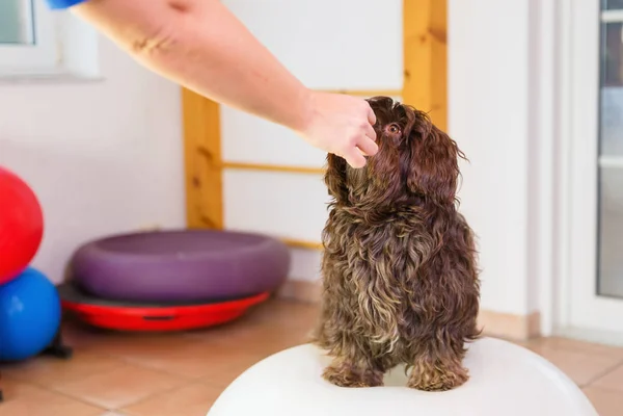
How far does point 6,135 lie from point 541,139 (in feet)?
6.13

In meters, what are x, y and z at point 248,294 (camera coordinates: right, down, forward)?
(-0.23, 0.31, 2.93)

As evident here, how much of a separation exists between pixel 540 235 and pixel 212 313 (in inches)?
46.4

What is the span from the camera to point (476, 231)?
278cm

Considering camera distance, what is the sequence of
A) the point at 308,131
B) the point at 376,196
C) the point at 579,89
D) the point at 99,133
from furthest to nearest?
1. the point at 99,133
2. the point at 579,89
3. the point at 376,196
4. the point at 308,131

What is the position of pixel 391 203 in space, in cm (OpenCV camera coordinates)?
(15, -1, 148)

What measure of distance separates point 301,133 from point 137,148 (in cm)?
233

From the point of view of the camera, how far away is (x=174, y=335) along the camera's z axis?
2.93 metres

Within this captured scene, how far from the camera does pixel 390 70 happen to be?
115 inches

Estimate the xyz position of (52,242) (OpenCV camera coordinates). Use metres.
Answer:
(-0.98, 0.13, 3.08)

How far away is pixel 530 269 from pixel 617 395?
606 millimetres

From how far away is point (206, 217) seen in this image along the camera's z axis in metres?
3.57

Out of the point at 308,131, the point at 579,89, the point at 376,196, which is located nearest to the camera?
the point at 308,131

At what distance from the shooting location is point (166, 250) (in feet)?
10.6

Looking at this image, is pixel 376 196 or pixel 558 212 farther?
pixel 558 212

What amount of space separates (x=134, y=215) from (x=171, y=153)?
0.33 m

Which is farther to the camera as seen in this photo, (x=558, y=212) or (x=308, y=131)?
(x=558, y=212)

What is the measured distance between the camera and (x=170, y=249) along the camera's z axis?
325cm

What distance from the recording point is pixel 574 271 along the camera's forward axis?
2.77 metres

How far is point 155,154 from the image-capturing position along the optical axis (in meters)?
3.45

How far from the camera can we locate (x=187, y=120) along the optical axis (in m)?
3.52

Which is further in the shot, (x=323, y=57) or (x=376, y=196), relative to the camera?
(x=323, y=57)

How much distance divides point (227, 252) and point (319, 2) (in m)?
1.01
